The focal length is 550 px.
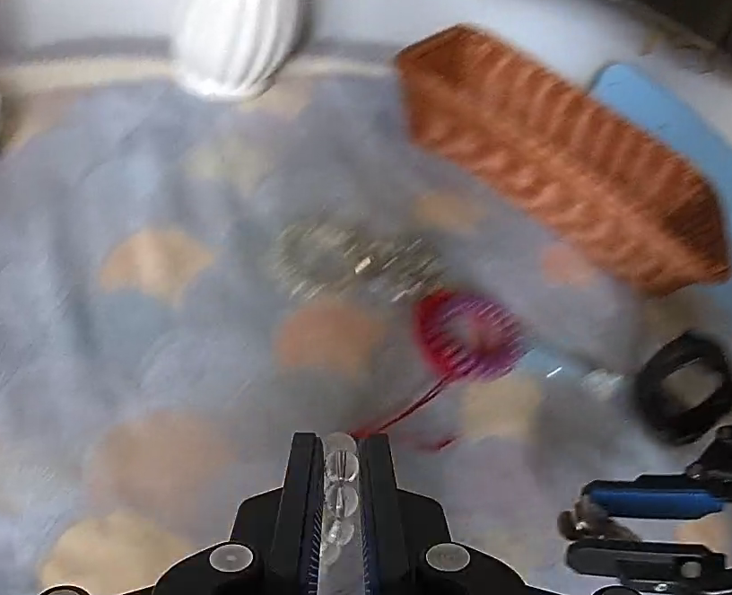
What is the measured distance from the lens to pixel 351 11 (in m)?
0.48

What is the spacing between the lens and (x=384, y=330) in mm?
281

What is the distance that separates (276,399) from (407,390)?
0.06 meters

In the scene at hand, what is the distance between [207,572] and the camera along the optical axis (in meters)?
0.07

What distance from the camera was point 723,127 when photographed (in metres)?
1.09

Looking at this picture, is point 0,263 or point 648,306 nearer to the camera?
point 0,263

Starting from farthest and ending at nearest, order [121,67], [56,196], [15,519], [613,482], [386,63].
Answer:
[386,63] → [121,67] → [56,196] → [613,482] → [15,519]

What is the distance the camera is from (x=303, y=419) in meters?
0.23

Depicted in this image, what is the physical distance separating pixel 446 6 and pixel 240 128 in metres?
0.30

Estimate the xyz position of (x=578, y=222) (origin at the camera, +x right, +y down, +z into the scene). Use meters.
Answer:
(0.154, -0.055, 0.379)

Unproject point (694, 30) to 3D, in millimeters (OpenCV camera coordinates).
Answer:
(431, -348, 568)

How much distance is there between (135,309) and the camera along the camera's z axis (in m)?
0.24

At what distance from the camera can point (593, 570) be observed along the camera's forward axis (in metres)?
0.18

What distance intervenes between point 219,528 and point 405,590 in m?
0.14

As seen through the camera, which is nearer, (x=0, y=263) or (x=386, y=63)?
(x=0, y=263)

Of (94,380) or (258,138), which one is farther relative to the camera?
(258,138)

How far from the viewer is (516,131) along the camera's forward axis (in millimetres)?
345

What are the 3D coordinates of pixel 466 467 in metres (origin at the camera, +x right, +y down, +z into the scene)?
(0.046, 0.077, 0.242)

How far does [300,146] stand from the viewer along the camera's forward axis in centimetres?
36.5

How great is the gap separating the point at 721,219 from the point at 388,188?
0.29 meters

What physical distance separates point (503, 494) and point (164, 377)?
6.31 inches

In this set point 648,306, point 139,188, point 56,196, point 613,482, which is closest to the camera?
point 613,482

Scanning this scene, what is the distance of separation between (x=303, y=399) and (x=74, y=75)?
0.940 ft
